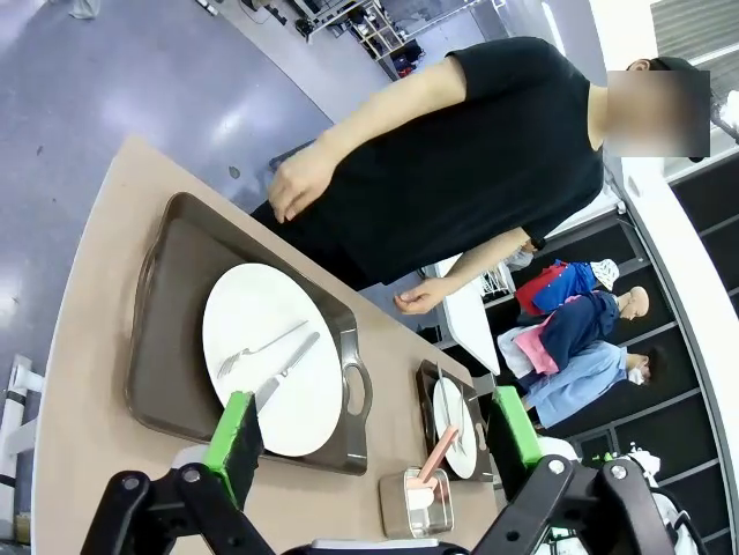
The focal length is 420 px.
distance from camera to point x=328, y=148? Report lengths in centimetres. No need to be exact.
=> 62 centimetres
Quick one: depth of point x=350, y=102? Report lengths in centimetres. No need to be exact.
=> 408 centimetres
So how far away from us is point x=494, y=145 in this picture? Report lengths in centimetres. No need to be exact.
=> 69 centimetres
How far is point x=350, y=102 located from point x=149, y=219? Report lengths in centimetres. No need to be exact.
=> 406 centimetres
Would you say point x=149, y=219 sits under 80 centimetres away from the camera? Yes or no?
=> yes
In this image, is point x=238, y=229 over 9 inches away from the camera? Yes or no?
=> yes
